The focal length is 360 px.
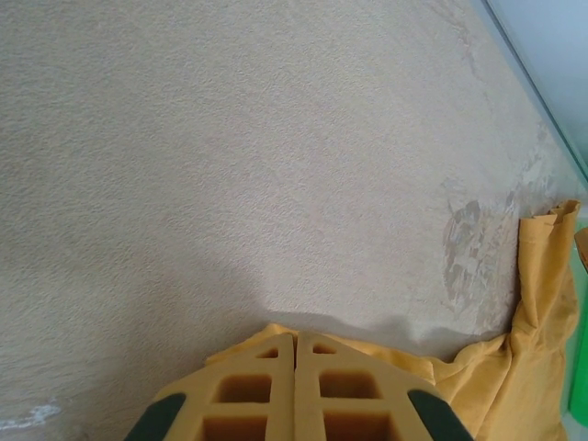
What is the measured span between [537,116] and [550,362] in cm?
31.3

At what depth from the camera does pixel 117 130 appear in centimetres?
10.4

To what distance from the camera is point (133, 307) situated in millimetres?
112

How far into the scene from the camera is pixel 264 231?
0.464 feet

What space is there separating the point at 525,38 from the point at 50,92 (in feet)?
1.268

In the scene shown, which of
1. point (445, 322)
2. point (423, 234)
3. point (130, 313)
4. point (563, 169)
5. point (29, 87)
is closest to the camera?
point (29, 87)

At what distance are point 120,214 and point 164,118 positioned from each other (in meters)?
0.033

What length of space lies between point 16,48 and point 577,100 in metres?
0.525

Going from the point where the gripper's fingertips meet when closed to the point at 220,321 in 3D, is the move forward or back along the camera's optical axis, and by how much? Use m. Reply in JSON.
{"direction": "forward", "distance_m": 0.039}

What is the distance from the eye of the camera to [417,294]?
0.222 meters

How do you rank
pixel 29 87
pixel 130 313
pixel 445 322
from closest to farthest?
pixel 29 87 < pixel 130 313 < pixel 445 322

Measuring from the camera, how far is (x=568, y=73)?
374mm

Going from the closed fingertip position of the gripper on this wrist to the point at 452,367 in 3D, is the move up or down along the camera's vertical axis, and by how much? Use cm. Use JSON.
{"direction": "down", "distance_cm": 6.2}

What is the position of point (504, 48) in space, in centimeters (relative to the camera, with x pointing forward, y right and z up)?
(27.2, 16.5, 13.0)

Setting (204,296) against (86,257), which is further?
(204,296)

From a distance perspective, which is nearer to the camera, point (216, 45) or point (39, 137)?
point (39, 137)

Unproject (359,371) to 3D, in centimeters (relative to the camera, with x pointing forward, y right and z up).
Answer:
(7.1, 1.4, -3.1)

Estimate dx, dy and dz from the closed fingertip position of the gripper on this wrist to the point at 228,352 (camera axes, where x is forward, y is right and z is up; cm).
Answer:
(3.8, -2.4, -1.5)

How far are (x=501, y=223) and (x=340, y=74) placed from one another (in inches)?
8.67

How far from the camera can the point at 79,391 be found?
0.341 ft

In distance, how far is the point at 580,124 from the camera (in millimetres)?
453

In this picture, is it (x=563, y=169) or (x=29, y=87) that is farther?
(x=563, y=169)

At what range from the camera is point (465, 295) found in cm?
26.9

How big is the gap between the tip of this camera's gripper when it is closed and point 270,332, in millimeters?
51

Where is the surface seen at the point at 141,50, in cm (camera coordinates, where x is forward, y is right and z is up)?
(10.6, -4.4, 5.0)

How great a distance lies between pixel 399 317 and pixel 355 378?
151 mm

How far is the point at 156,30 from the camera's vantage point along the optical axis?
108mm
